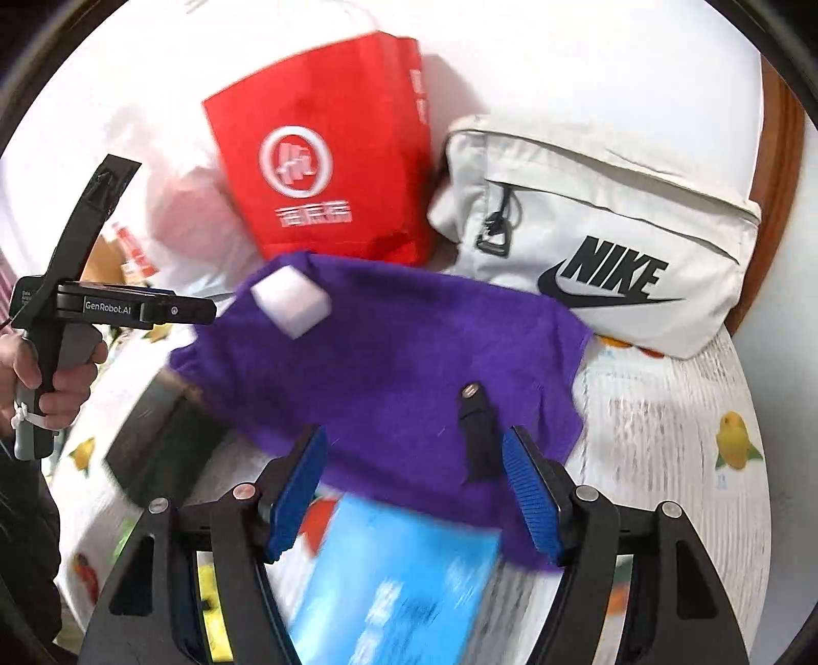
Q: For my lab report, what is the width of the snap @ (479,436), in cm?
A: 2.9 cm
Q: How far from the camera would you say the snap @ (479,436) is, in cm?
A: 21.0 cm
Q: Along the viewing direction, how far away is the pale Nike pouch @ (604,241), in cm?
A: 21.1 cm
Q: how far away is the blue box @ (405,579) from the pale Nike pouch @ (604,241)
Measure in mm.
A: 266 mm
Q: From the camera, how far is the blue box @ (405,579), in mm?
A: 120 mm
